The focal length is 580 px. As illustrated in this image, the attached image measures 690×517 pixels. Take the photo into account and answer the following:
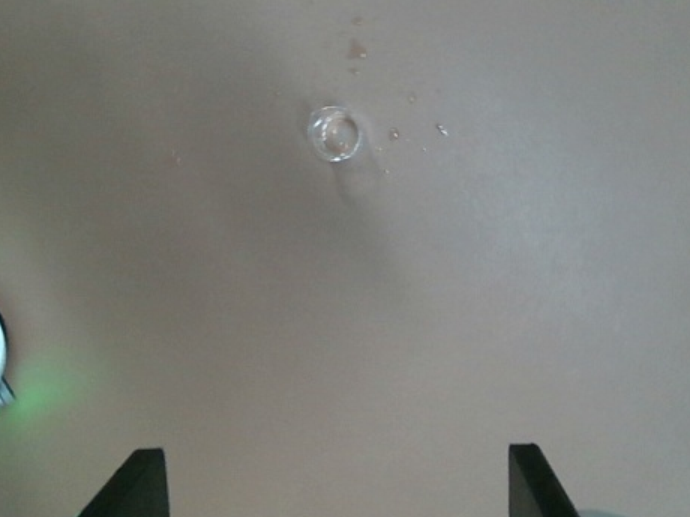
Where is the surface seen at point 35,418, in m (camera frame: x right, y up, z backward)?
(-0.364, -0.189, -0.706)

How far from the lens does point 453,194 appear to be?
59.6 cm

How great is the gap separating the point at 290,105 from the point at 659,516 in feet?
1.96

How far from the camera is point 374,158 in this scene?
60.1 cm

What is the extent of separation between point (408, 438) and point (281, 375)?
158 millimetres

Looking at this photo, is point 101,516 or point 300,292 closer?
point 101,516

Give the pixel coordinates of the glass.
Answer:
(333, 132)

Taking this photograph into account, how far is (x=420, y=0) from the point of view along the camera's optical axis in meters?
0.57

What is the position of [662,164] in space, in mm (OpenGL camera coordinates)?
(319, 95, -562)

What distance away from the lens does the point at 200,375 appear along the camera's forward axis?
669 mm

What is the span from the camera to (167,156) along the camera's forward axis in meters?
0.63

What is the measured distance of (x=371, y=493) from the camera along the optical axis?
66.4 centimetres

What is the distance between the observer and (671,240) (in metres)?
0.57

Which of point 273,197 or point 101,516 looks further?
point 273,197

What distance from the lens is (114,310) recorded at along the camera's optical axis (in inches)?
26.37

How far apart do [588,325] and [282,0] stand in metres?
0.46

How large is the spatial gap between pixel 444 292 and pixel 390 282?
0.06m
